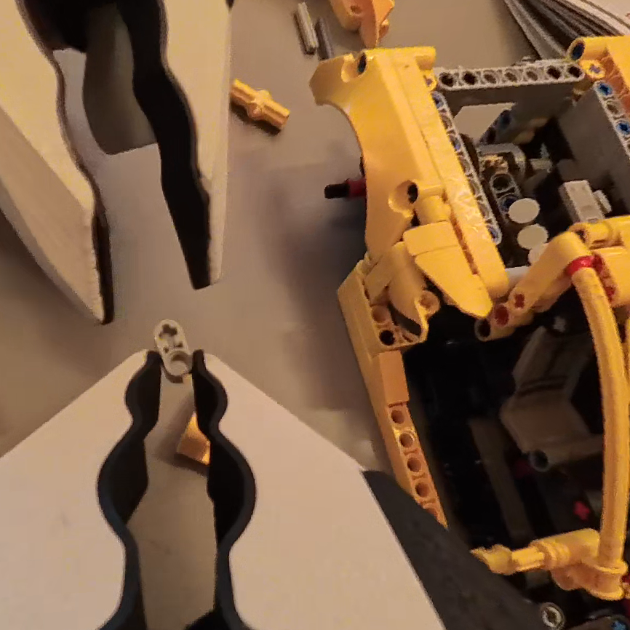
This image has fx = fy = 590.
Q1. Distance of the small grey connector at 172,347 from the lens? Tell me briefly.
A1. Roughly 14.5 centimeters from the viewpoint.

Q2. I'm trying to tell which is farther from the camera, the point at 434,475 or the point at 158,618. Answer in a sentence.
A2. The point at 434,475 lies farther out.

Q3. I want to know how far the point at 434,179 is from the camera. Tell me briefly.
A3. 18.9 centimeters.

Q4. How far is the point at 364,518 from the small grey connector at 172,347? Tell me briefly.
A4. Close to 7.6 centimeters.

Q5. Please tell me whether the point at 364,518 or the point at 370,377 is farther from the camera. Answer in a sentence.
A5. The point at 370,377 is deeper.

